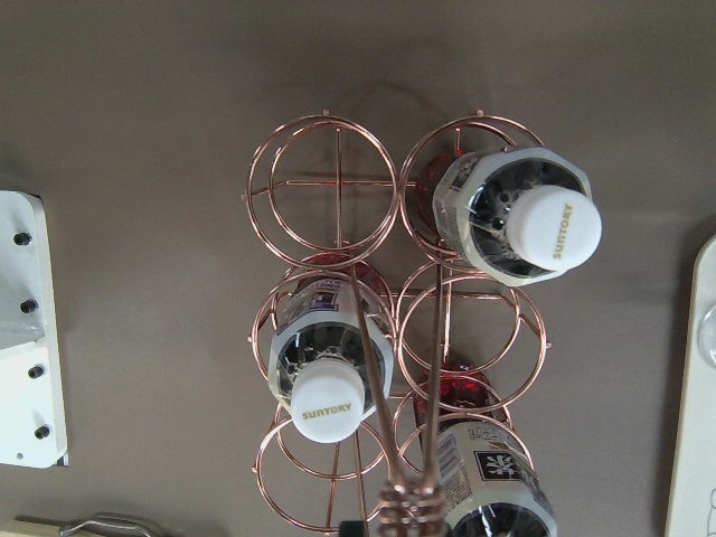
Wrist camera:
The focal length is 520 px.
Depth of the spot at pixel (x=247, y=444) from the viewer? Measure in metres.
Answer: Its depth is about 0.468 metres.
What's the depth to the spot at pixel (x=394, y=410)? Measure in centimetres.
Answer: The depth is 44.3 centimetres.
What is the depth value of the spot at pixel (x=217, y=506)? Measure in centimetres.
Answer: I'd say 48.6 centimetres.
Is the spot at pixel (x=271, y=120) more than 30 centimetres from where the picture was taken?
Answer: Yes
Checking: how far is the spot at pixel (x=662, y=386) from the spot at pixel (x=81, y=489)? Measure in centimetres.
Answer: Approximately 53.1 centimetres.
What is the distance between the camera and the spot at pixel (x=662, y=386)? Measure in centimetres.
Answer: Its depth is about 40.9 centimetres.
